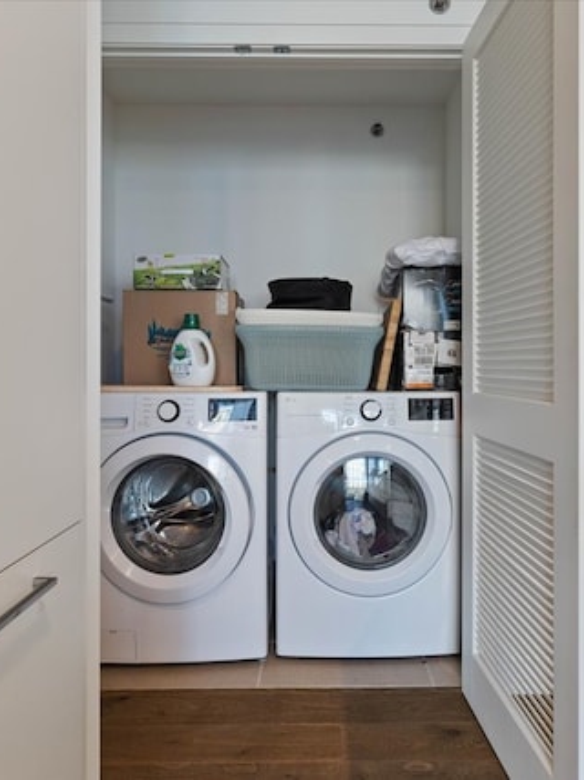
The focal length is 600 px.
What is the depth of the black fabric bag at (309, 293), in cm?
224.2
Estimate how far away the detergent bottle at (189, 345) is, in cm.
205.5
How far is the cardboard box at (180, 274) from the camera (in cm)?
223.4
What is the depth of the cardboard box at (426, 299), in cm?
209.0
